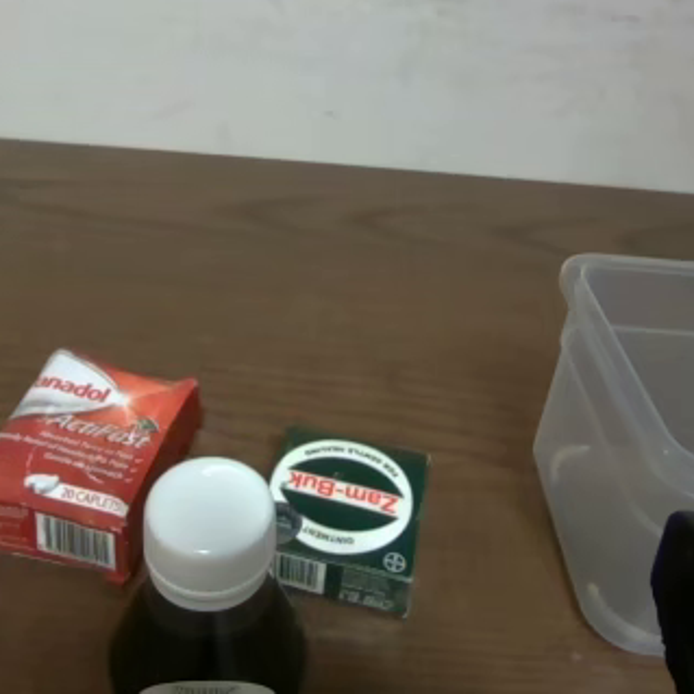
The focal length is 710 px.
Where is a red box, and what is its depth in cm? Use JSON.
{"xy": [48, 494], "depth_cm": 25.3}
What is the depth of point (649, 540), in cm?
22.0
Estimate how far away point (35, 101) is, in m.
0.584
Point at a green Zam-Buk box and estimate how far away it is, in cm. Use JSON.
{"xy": [344, 484], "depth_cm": 27.9}
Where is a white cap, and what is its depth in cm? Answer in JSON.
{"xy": [207, 512], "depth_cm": 15.9}
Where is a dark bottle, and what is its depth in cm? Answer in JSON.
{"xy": [207, 636], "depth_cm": 16.4}
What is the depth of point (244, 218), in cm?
51.7
